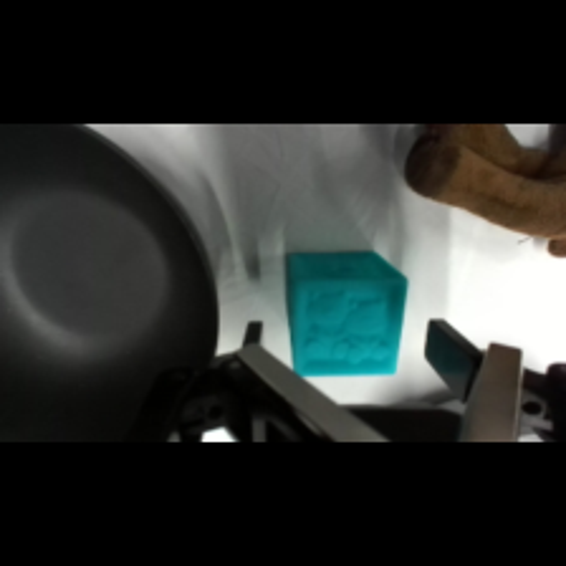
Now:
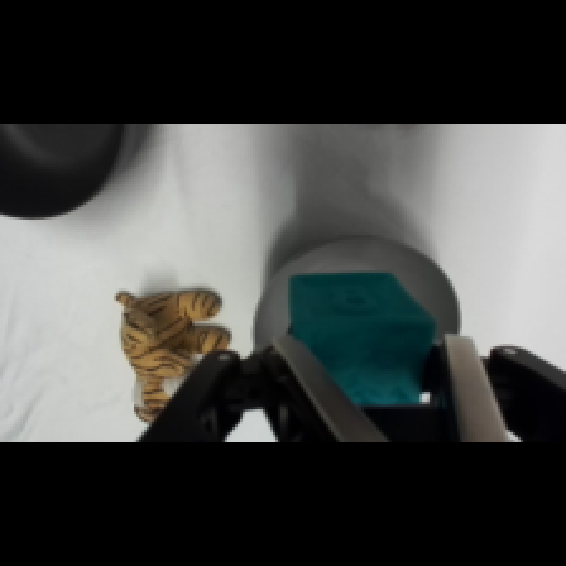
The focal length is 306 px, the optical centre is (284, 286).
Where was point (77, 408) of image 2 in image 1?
out of view
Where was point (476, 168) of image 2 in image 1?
out of view
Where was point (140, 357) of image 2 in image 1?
out of view
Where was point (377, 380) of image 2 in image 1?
out of view
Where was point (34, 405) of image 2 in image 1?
out of view
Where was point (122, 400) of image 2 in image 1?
out of view
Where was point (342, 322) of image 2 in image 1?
moved
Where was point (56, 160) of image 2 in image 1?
[88, 338]
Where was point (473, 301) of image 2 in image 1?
out of view
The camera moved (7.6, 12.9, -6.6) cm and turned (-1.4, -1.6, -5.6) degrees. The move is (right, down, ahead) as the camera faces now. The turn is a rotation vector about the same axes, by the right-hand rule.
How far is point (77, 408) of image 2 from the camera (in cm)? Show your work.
Same point in image 1: out of view, so can't triangulate
Estimated depth ~ 37.3 cm
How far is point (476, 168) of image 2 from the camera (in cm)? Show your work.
Same point in image 1: out of view, so can't triangulate
Estimated depth ~ 26.5 cm
